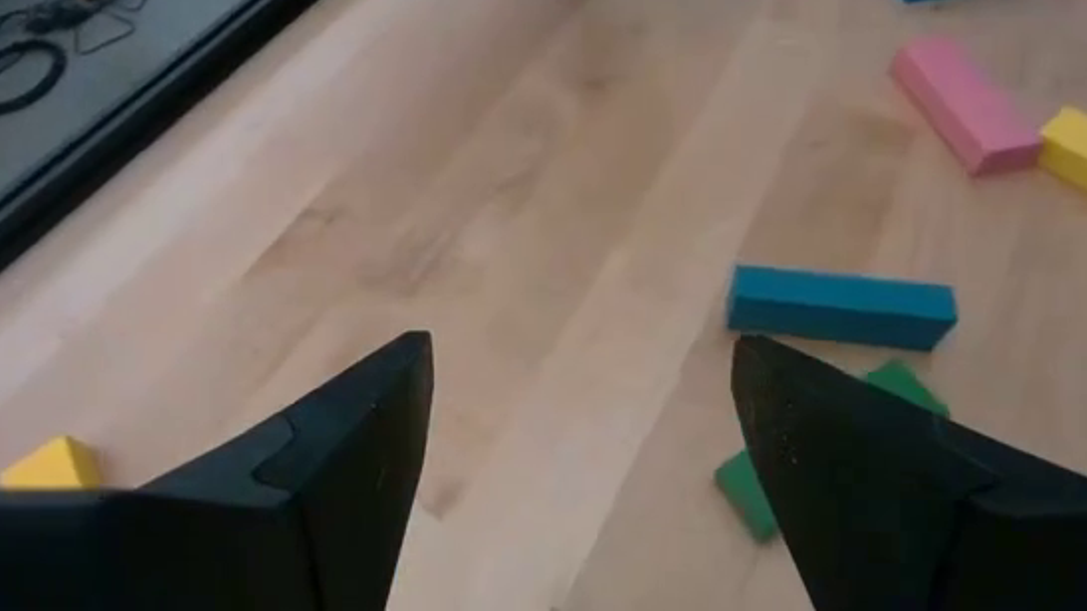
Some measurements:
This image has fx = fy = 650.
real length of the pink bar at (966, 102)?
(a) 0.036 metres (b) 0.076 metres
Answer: b
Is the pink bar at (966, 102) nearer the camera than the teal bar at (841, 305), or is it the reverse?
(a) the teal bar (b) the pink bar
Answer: a
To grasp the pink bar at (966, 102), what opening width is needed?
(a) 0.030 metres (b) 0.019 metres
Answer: a
